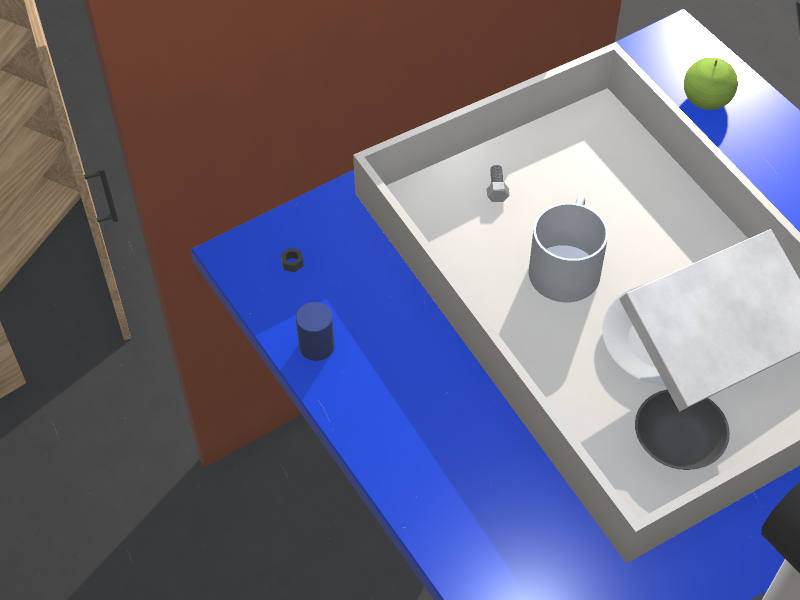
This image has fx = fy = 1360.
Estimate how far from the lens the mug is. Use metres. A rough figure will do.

1.7m

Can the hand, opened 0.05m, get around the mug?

no

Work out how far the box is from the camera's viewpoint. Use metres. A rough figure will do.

1.6m

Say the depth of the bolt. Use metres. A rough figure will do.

1.7m

